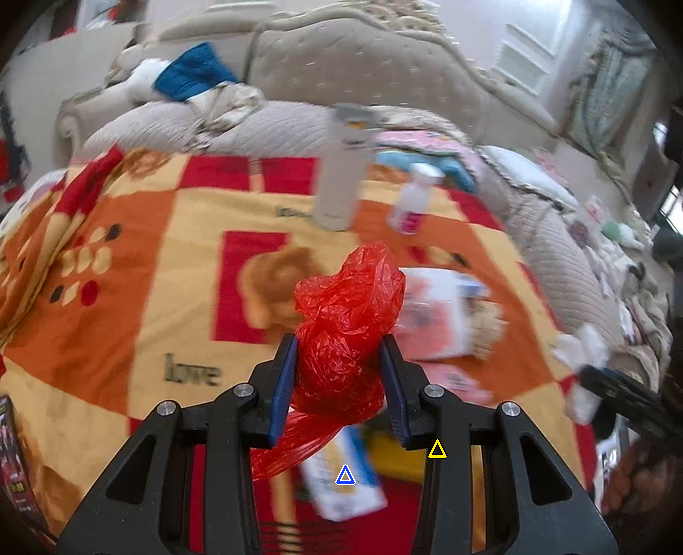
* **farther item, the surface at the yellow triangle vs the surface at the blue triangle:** the surface at the blue triangle
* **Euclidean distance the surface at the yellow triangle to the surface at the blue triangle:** 13.6 centimeters
